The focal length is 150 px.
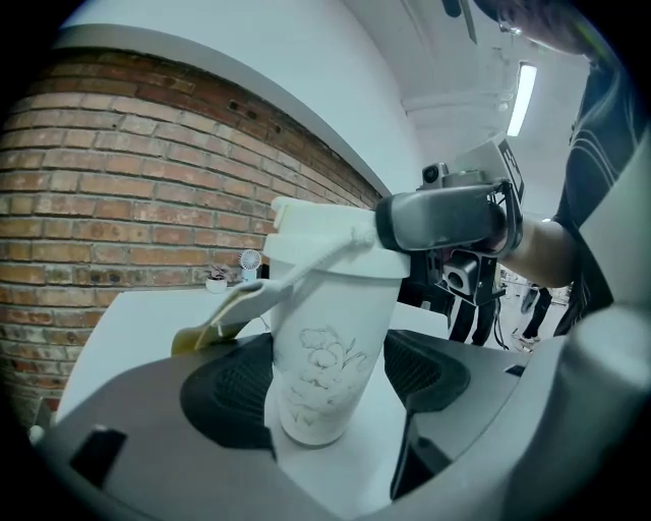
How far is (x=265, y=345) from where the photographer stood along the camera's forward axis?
72mm

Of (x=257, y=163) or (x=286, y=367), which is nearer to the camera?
(x=286, y=367)

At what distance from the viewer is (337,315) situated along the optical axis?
61mm

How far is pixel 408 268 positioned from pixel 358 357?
1.95 inches

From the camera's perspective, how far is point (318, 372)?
0.218 feet

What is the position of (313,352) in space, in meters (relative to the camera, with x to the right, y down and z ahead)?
(-0.006, 0.043, 0.065)

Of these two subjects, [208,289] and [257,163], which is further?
[257,163]

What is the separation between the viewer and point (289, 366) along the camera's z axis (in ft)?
0.230

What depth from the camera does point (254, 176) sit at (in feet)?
1.522

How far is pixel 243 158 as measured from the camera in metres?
0.419

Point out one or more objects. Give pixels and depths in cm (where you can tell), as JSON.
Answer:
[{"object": "yellowish tag", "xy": [220, 328]}, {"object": "white bottle", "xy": [322, 378], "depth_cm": 6.7}]

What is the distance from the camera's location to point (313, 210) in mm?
60

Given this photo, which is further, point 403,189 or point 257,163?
point 403,189

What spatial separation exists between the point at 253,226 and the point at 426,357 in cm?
55.8

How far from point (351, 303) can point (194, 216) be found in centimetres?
50.1

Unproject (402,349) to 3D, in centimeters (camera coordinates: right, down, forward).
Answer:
(3.9, 4.6, 6.7)

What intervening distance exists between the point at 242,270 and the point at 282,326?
47.9 cm

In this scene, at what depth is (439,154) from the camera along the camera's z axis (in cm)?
218.9
